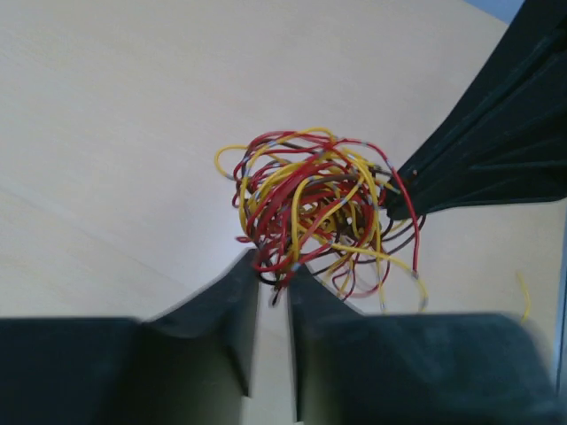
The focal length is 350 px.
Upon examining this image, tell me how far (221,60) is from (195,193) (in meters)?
0.176

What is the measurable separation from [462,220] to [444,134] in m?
0.273

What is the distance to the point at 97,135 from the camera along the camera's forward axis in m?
0.335

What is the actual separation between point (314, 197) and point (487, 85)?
7.9cm

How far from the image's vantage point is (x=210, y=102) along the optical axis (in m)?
0.378

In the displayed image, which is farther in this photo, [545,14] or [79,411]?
[545,14]

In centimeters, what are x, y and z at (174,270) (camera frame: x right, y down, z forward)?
(-9.7, 4.6, 29.9)

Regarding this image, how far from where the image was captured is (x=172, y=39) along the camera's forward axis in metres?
0.402

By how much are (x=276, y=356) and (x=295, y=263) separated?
0.193m

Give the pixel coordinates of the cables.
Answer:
(314, 212)

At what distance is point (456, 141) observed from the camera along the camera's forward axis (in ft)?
0.461

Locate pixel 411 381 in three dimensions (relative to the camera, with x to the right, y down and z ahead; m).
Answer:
(0.011, 0.015, 0.030)

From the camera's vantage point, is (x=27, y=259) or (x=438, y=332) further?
(x=27, y=259)

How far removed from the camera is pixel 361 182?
141 millimetres

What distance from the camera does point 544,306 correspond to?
358mm

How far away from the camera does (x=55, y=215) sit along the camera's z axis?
0.297 m

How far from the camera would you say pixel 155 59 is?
1.266 feet

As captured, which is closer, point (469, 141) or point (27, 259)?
point (469, 141)
